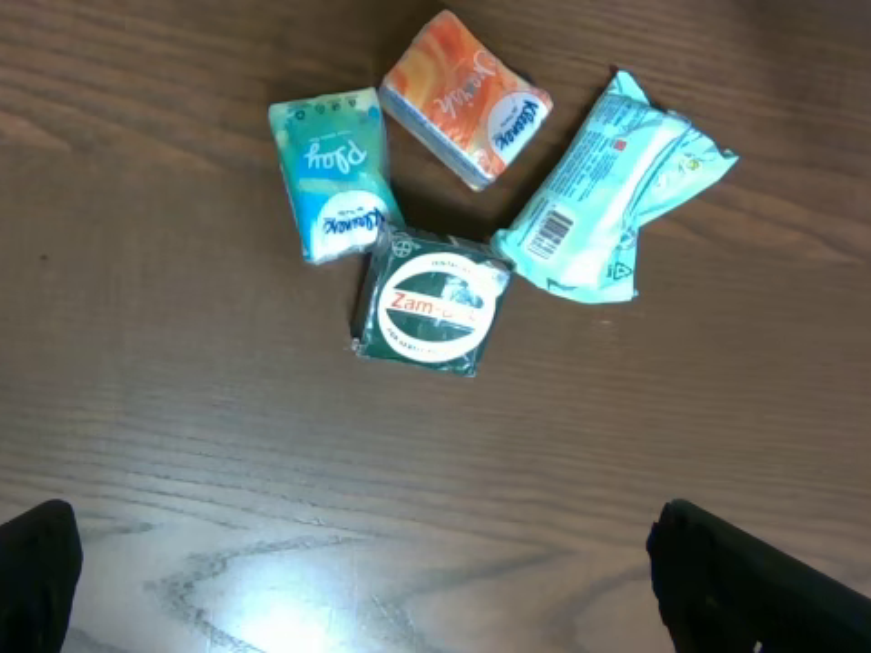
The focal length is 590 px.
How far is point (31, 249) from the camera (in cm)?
28.9
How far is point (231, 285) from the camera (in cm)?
30.1
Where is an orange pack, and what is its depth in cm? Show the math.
Position in the image: (472, 109)
Endpoints: (406, 53), (520, 149)
Apparent span = sqrt((520 - 406)**2 + (149 - 53)**2) = 149 px
Physical span ~ 7.2 cm
Depth = focal length * physical span / apparent span = 590 * 7.2 / 149 = 28.5 cm
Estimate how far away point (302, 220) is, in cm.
27.7
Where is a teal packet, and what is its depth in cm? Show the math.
Position in the image: (641, 162)
Endpoints: (546, 289), (679, 114)
Apparent span = sqrt((679 - 546)**2 + (289 - 114)**2) = 220 px
Physical span ~ 10.7 cm
Depth = focal length * physical span / apparent span = 590 * 10.7 / 220 = 28.7 cm
